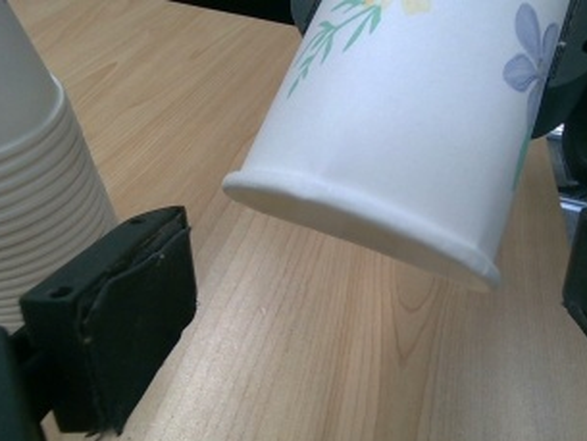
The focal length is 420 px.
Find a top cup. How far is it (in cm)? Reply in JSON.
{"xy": [0, 89], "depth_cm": 12.6}
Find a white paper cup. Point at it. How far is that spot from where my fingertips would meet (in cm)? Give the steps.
Where the fingertips would meet: at (391, 238), depth ~ 11.2 cm
White paper cup: at (383, 162), depth ~ 6.4 cm
Forward = object depth - fingertip depth = 6.4 - 11.2 = -4.8 cm
Right of the fingertips ~ -0.5 cm
Down from the fingertips ~ -1.2 cm
Distance = sqrt(forward**2 + right**2 + down**2) = sqrt((-4.8)**2 + (-0.5)**2 + (-1.2)**2) = 5.0 cm
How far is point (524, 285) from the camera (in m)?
0.247
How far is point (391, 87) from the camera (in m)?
0.067
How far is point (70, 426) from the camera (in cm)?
6.4
